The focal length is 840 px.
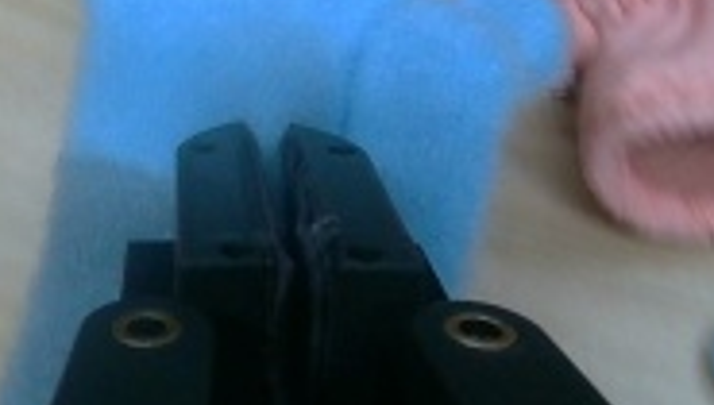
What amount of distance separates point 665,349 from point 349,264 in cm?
15.0

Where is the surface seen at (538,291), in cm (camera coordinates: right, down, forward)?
(4.0, 2.0, 20.9)

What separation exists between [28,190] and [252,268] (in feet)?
0.495

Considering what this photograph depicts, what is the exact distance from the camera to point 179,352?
0.066 m

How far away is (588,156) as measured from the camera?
195 mm

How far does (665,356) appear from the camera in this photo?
0.205 meters

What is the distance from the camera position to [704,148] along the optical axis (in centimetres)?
19.8

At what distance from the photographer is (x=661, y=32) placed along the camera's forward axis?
195mm

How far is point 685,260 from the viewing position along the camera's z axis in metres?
0.217

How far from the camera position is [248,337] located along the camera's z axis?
7.7cm

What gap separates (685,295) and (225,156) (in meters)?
0.152

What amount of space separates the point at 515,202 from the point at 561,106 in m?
0.032

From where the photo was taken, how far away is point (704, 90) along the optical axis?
0.605 ft

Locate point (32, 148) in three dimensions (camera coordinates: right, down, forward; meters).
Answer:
(-0.086, -0.014, 0.211)

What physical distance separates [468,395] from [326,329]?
0.016 m

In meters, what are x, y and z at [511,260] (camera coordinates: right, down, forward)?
(0.035, 0.013, 0.212)

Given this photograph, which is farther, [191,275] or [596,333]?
[596,333]

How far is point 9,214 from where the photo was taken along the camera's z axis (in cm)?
20.2
